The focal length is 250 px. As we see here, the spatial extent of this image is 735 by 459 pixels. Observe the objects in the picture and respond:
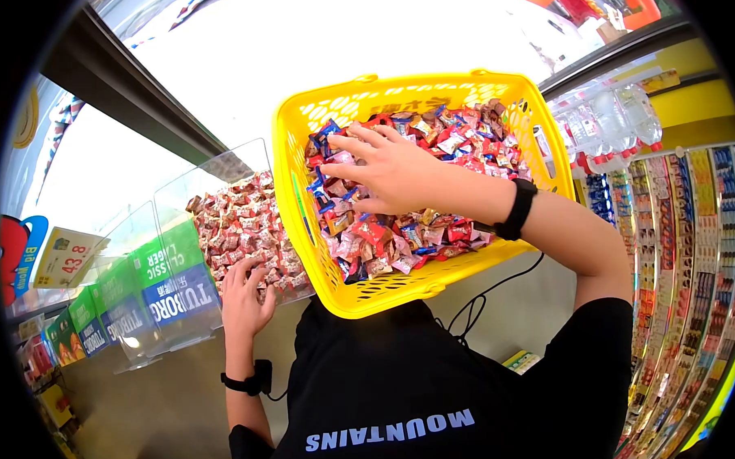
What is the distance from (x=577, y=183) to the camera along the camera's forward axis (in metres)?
2.04

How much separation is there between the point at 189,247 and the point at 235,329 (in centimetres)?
25.2

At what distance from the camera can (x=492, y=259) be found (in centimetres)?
32.4

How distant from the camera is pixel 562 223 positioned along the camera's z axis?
217mm

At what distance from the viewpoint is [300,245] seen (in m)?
0.28

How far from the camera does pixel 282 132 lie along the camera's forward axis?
0.29 meters

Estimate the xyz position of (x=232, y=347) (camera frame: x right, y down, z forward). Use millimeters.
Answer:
(-241, 203, 356)

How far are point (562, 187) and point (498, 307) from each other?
68.97 inches

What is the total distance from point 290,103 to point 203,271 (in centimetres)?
42.6

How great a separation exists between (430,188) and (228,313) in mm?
388

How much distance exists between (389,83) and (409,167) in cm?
14.0

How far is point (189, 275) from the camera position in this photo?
48.1 cm

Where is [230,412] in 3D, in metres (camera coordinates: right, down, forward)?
(-0.256, 0.324, 0.308)

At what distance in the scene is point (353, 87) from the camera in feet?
0.99

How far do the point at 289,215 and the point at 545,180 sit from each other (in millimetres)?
461

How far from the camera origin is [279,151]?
0.29 metres

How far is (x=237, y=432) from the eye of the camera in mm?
248

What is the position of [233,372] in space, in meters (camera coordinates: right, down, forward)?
(-0.242, 0.246, 0.340)
